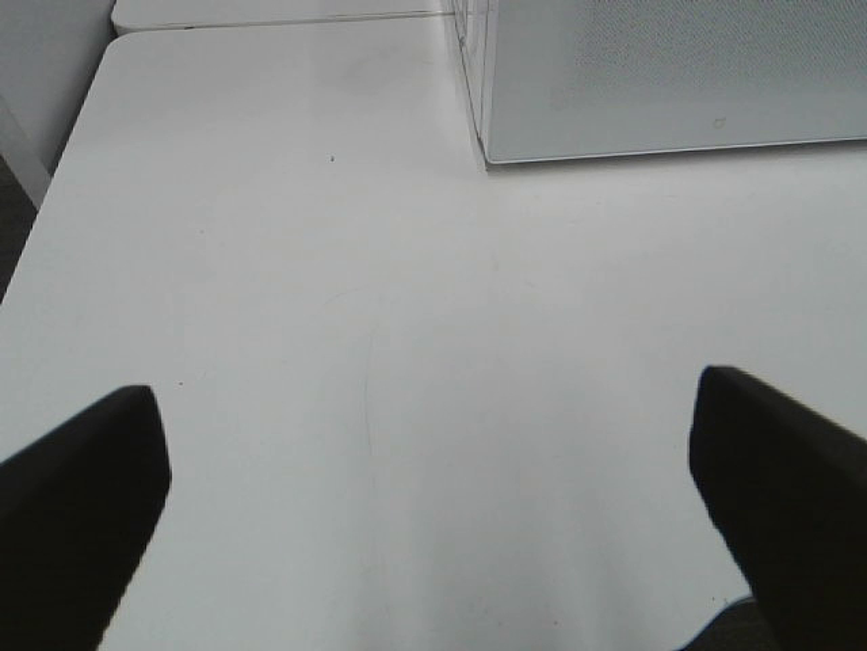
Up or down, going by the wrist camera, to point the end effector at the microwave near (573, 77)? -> Head up to aim at the microwave near (573, 77).
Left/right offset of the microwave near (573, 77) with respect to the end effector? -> Close to 106 mm to the right.
